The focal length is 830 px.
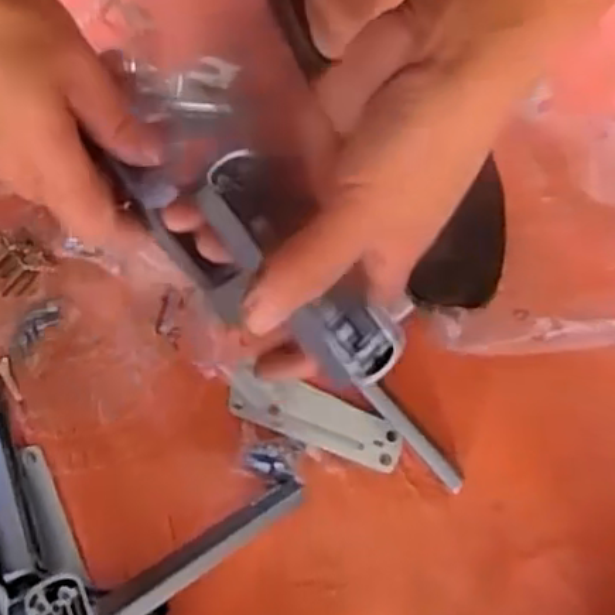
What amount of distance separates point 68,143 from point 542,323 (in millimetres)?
267

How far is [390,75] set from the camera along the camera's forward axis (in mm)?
287

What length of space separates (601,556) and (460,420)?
3.73 inches

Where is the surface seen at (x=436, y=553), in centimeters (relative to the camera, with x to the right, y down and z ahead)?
(6.4, 12.6, 47.6)

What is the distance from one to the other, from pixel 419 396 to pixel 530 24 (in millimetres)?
263

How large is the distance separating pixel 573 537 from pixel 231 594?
182mm

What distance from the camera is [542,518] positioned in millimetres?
485

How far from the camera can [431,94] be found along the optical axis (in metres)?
0.276

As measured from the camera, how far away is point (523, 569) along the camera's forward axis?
479mm

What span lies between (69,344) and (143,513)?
0.099 metres

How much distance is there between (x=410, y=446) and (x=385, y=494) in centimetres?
2.9

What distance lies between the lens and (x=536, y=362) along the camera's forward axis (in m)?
0.499

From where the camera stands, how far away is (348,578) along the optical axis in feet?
1.529

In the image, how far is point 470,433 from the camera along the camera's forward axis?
48.8 cm

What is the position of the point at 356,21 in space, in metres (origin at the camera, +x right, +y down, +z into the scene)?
(0.025, -0.147, 0.413)

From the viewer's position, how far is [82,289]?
467 millimetres

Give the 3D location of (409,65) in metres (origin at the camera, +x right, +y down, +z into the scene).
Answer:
(0.034, -0.084, 0.283)

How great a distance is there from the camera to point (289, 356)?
0.349 m
